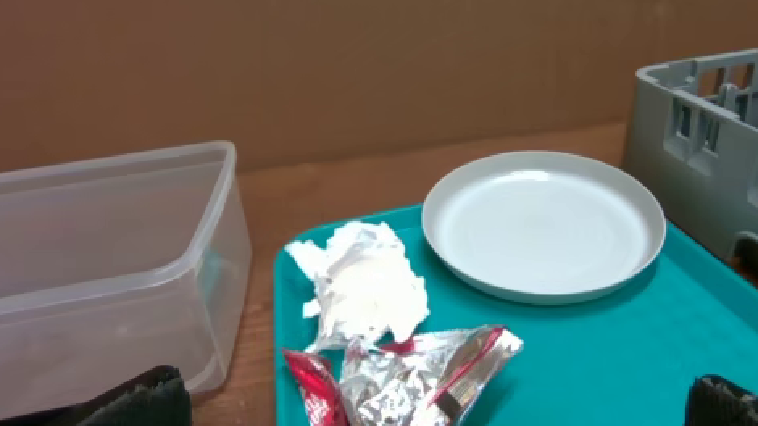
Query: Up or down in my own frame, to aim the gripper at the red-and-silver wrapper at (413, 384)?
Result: down
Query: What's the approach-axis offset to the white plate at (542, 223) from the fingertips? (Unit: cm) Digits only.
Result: 32.7
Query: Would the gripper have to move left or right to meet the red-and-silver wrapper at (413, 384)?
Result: left
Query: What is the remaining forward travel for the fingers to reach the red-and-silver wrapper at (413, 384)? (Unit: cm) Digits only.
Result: 13.5
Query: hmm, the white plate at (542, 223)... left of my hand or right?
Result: right
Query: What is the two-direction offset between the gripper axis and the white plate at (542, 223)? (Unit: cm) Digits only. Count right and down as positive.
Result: 8.7, 13.5
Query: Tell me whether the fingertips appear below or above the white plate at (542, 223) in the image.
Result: below
